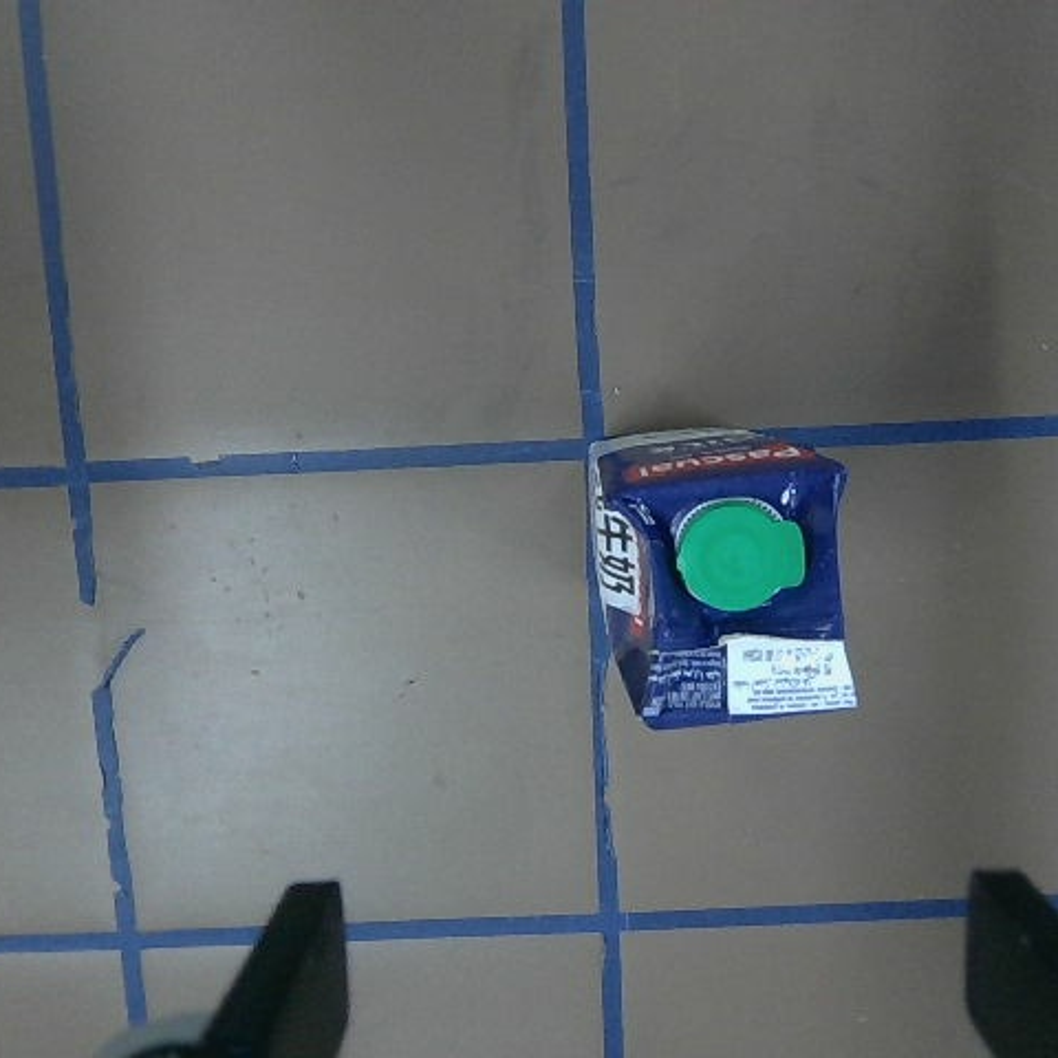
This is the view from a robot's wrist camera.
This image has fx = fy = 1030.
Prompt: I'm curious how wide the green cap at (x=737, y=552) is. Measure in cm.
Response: 3.6 centimetres

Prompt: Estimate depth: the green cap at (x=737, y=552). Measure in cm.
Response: 29.2 centimetres

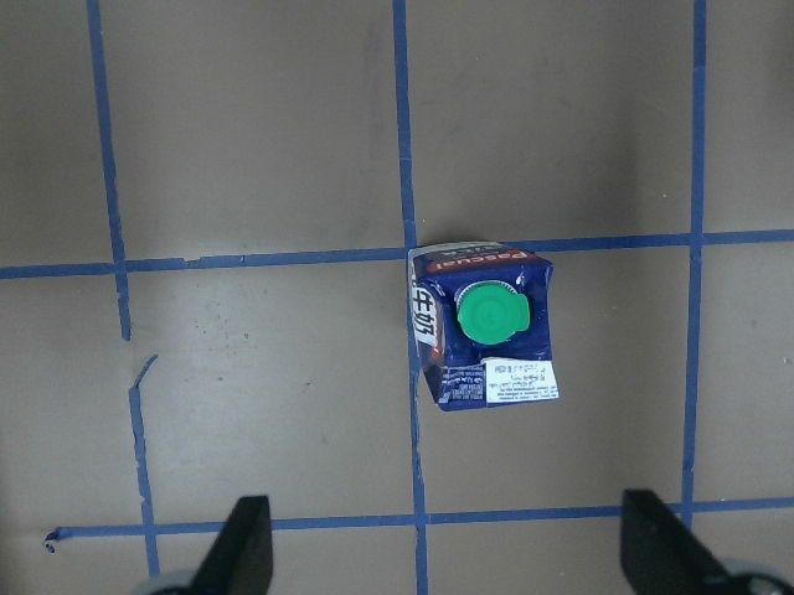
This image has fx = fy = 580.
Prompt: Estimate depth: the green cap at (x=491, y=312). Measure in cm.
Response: 29.2 centimetres

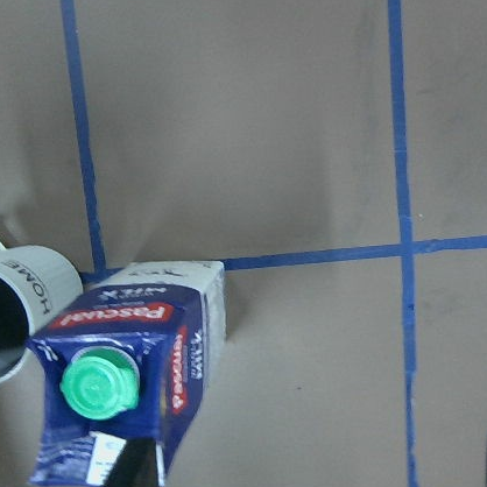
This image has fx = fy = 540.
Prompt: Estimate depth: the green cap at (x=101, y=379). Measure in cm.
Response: 24.1 centimetres

